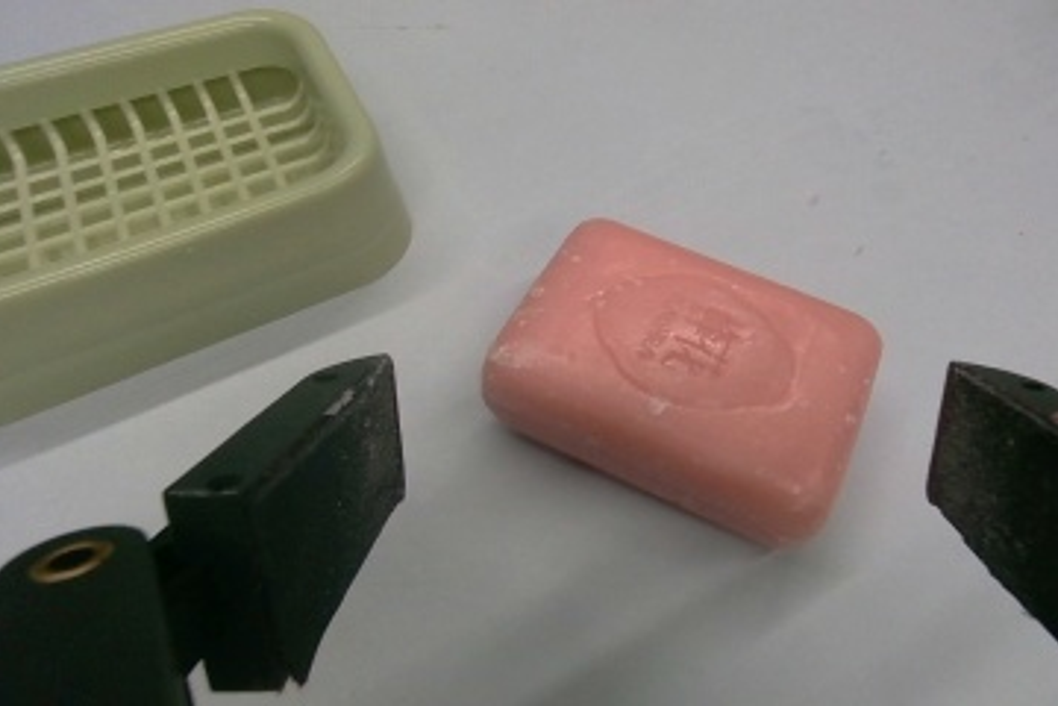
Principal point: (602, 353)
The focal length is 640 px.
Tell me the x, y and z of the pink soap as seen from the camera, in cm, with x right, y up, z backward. (1.5, -0.4, -13.2)
